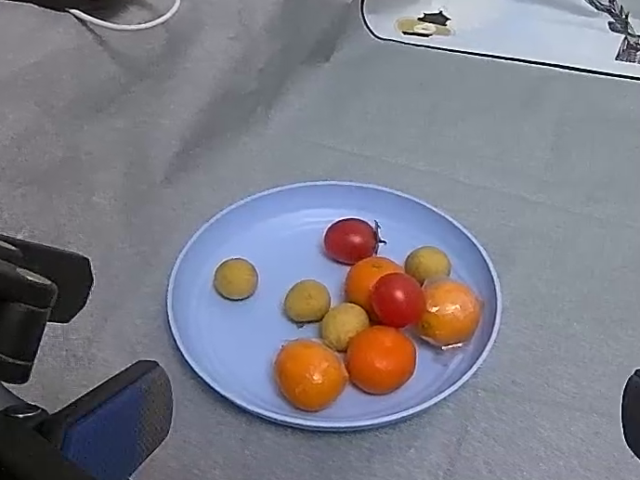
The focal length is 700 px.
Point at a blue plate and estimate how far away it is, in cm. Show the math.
Pixel: (200, 346)
Edge pixels: (165, 306), (502, 306)
Span in the image = 502 - 165 = 337 px
Real span: about 19.6 cm
Distance = focal length * real span / span in the image = 700 * 19.6 / 337 = 40.7 cm
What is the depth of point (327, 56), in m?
0.649
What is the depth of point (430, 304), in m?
0.388
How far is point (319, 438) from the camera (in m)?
0.354
